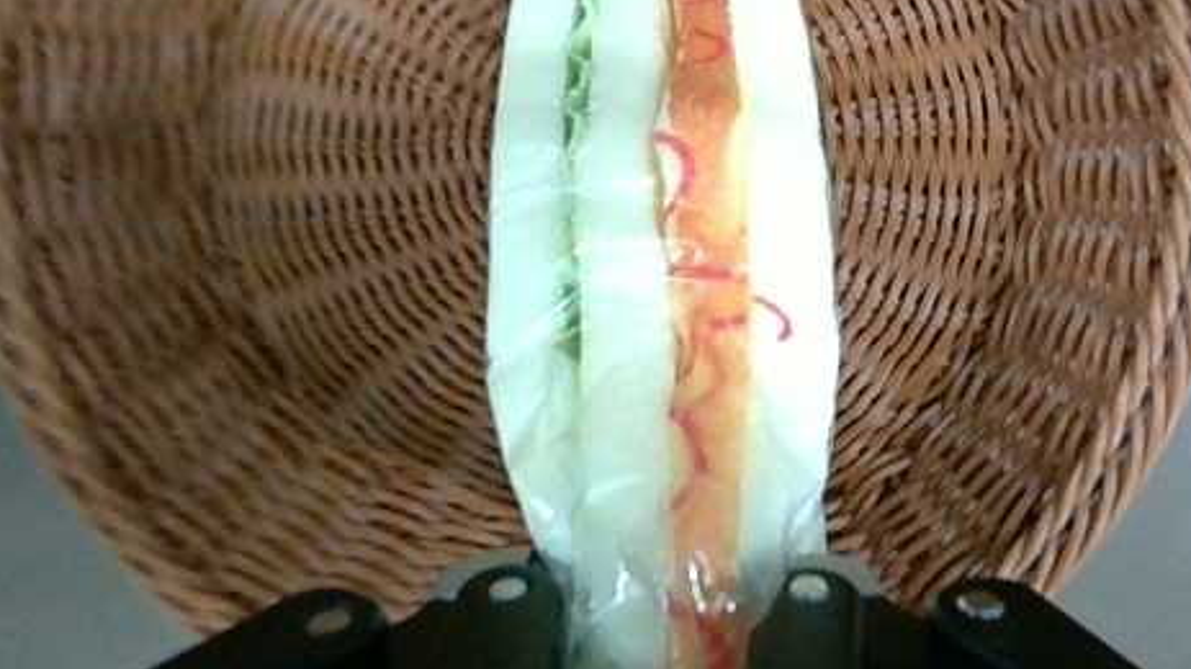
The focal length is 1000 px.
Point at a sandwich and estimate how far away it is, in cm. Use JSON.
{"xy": [664, 310], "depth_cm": 14.3}
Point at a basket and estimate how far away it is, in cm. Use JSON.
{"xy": [299, 78], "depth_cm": 26.4}
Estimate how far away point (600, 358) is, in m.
0.14
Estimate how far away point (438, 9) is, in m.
0.26
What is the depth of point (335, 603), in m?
0.11
